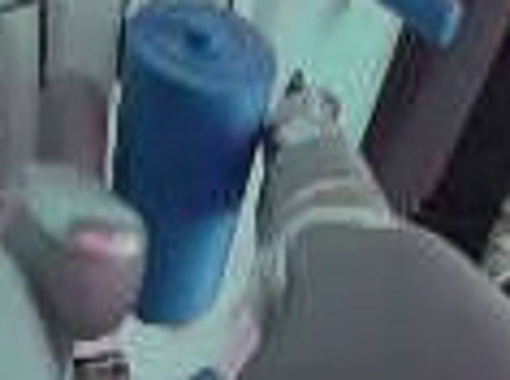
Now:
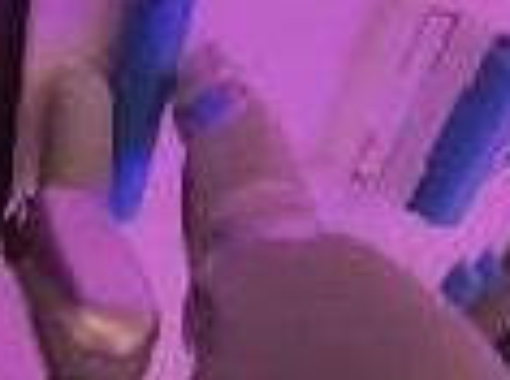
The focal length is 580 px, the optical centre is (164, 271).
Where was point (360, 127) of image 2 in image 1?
out of view
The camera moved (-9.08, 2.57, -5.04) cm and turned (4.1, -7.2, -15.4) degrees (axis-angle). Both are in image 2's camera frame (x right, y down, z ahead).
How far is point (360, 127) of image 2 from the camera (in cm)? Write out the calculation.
Match in image 1: out of view, so can't triangulate
Depth ≈ 18.4 cm
